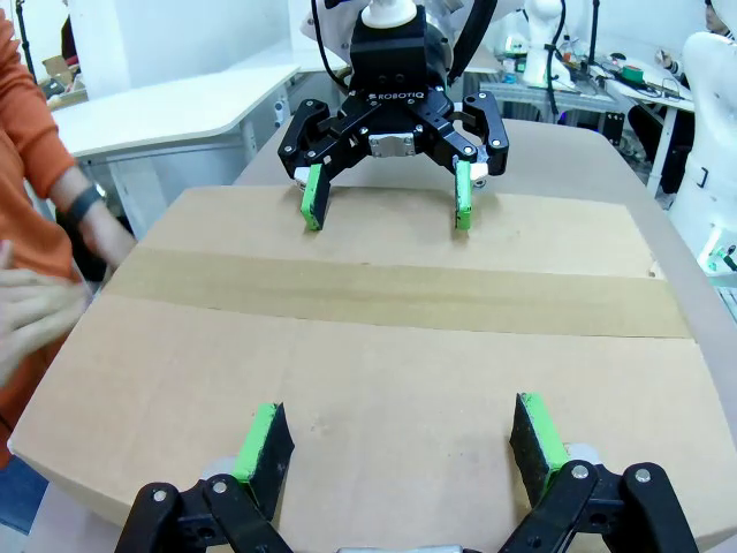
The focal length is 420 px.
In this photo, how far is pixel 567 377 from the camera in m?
0.157

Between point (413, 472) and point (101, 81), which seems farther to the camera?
point (101, 81)

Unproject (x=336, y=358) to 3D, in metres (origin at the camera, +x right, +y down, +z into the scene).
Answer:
(-0.014, 0.034, 0.184)

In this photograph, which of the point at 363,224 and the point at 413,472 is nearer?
the point at 413,472

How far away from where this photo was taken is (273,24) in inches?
89.64

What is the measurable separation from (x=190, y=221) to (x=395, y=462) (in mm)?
223

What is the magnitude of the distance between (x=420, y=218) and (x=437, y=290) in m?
0.068

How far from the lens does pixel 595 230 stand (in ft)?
0.821

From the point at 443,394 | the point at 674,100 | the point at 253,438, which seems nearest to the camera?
the point at 253,438

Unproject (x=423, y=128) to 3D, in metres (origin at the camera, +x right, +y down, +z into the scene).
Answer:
(0.036, -0.101, 0.259)

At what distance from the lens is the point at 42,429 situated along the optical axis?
0.142 m

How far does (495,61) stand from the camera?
150.3 centimetres

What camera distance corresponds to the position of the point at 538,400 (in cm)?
12.5

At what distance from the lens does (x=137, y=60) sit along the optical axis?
4.198 feet

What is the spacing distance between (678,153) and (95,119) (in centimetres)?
238.2

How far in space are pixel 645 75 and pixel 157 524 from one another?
2.087 m

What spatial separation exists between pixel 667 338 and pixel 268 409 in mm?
184

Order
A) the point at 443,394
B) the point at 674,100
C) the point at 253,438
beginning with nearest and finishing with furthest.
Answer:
the point at 253,438 → the point at 443,394 → the point at 674,100

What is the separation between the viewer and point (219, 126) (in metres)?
0.776

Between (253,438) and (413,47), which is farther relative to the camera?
(413,47)

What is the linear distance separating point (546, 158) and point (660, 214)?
193mm

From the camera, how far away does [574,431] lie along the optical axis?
0.138 m

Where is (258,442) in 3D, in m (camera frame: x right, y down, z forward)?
(-0.032, 0.047, 0.113)
